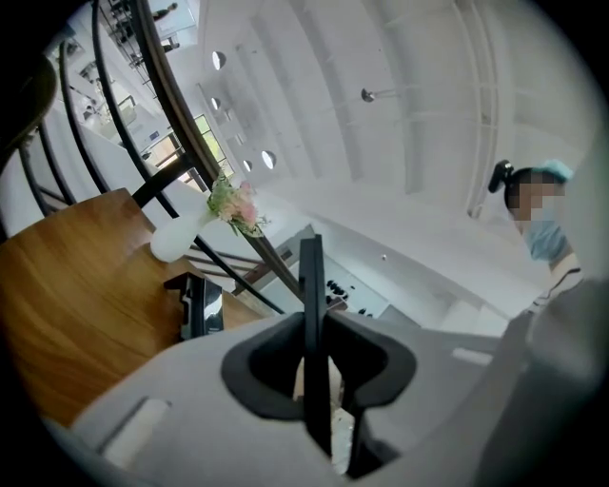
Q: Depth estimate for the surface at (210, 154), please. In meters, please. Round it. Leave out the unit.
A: 0.45
